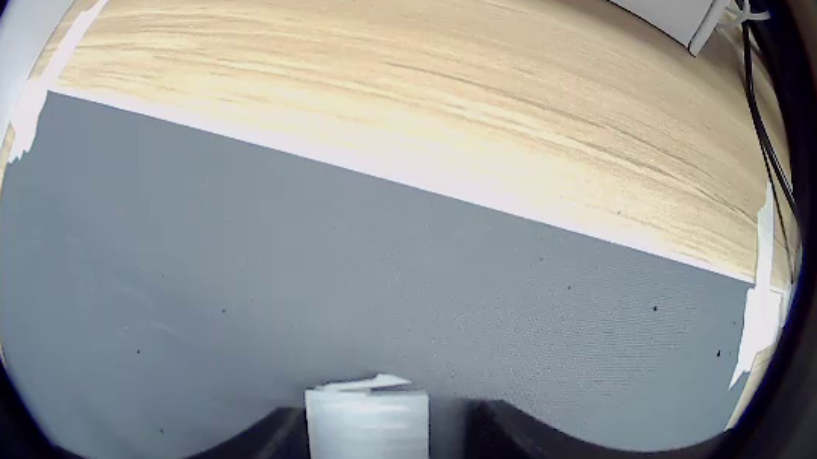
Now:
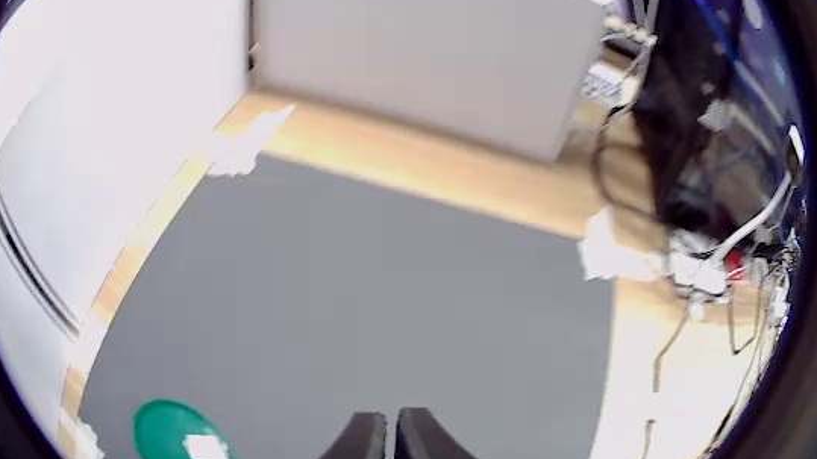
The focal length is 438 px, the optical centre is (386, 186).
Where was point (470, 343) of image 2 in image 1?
out of view
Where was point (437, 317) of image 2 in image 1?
out of view
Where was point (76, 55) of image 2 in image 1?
out of view
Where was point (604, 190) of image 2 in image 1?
[763, 137]
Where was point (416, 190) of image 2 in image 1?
[315, 145]
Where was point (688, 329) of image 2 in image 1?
out of view
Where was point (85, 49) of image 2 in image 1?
out of view
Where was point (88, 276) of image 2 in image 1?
out of view
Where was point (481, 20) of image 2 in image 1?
out of view
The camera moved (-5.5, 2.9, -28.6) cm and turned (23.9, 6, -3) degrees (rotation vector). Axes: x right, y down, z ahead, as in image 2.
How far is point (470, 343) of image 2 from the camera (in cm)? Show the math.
In image 1: out of view, so can't triangulate
Depth: about 28.3 cm
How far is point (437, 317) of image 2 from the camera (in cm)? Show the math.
In image 1: out of view, so can't triangulate
Depth: about 29.7 cm
